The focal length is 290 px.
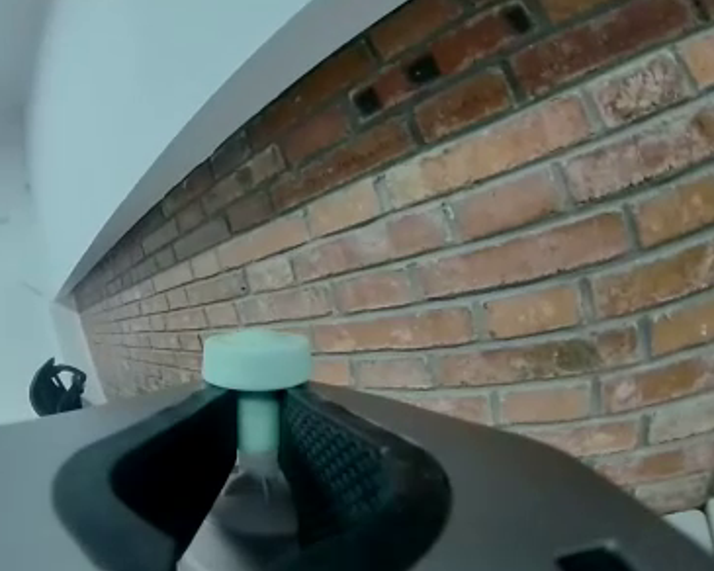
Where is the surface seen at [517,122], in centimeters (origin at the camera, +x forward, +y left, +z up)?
(27.6, -17.3, 15.6)

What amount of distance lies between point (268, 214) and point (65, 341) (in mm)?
2178

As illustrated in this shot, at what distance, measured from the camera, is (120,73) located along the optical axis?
335mm

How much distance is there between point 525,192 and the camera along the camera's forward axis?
0.973 ft

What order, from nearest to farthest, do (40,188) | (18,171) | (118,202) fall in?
(118,202) < (40,188) < (18,171)

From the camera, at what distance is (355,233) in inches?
15.55

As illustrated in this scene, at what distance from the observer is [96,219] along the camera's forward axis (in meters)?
0.521

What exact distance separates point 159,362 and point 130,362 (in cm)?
36.8

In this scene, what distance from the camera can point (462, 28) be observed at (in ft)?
0.853

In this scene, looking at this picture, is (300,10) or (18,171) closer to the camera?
(300,10)

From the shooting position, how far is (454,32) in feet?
0.868

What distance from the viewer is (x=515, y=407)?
1.175ft

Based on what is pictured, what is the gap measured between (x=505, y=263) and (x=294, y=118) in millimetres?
331

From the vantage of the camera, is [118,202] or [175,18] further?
[118,202]

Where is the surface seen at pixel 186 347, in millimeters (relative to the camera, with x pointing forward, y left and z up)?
(697, 437, -179)

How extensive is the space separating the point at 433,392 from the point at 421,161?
0.289 metres

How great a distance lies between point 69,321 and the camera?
146.7cm

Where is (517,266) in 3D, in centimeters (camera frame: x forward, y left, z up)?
(32.1, -17.2, 1.6)

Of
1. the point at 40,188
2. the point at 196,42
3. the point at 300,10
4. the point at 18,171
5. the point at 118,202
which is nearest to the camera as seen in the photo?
the point at 300,10

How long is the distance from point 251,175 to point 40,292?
7.286 ft

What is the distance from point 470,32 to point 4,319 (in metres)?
2.630

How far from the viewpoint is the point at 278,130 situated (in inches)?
15.58

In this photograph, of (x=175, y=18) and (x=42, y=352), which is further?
(x=42, y=352)
